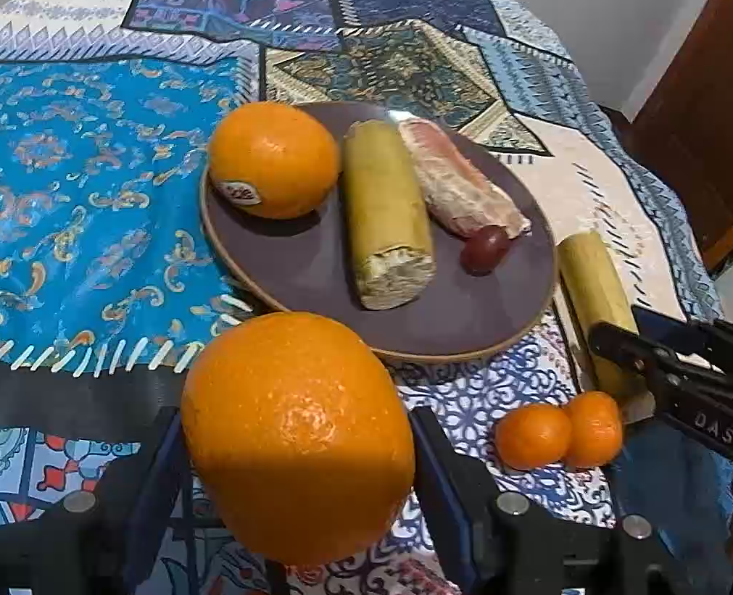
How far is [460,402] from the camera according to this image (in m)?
0.20

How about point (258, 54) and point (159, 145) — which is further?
point (258, 54)

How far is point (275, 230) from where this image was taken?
0.21 metres

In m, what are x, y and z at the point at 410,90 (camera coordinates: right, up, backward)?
(0.040, 0.164, -0.329)

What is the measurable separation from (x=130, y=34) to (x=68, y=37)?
2.14 inches

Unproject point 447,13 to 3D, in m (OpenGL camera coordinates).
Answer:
(0.102, 0.315, -0.421)

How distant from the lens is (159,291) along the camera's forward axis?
167 mm

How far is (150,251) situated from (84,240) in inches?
1.41

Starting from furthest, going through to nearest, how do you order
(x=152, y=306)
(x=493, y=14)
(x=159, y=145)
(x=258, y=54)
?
(x=493, y=14) → (x=258, y=54) → (x=159, y=145) → (x=152, y=306)

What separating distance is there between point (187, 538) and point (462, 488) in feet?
0.34

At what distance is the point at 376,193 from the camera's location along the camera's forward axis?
0.650 feet

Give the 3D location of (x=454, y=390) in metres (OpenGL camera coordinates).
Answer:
(0.041, -0.042, -0.197)

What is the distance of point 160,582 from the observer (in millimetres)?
118

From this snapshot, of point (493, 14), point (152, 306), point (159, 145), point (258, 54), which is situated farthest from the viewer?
point (493, 14)

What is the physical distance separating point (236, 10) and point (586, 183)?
13.48 inches

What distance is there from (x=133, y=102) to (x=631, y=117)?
2.32 metres

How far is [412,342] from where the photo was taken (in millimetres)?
184

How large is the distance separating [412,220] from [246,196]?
0.07m

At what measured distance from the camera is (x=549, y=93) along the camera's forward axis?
0.43m

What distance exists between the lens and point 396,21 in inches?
15.00

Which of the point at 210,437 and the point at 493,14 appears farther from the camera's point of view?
the point at 493,14

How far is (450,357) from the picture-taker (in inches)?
6.83

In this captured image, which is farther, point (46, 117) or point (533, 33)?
point (533, 33)
